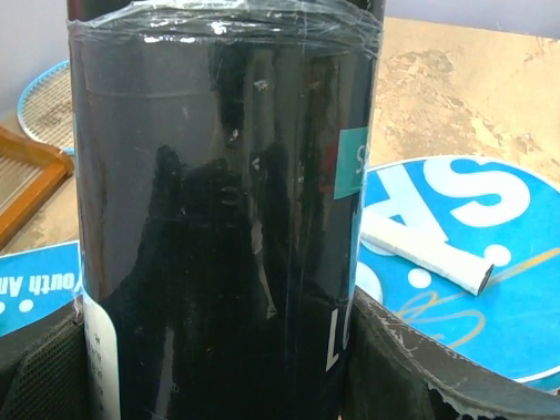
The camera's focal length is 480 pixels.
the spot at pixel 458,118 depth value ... 55.8 centimetres
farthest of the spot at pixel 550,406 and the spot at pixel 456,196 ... the spot at pixel 456,196
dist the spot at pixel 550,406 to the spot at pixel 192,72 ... 7.1 centimetres
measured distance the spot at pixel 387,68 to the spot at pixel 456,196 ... 24.2 centimetres
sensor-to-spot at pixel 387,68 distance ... 63.2 centimetres
